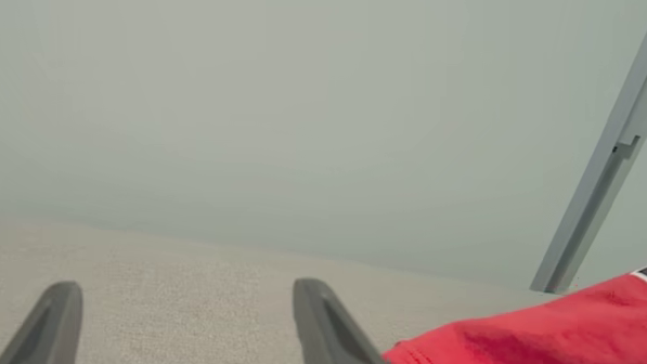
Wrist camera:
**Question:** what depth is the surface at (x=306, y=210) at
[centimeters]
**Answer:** The depth is 81.8 cm.

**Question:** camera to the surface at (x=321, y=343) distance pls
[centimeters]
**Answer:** Roughly 8.7 cm.

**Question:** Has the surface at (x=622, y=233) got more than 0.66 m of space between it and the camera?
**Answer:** Yes

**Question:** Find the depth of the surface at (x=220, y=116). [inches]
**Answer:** The surface at (x=220, y=116) sits about 29.5 in away.

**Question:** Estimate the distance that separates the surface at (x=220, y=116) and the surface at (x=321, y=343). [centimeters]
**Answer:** Roughly 68.7 cm.

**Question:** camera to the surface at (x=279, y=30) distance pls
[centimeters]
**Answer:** Looks like 73.1 cm.

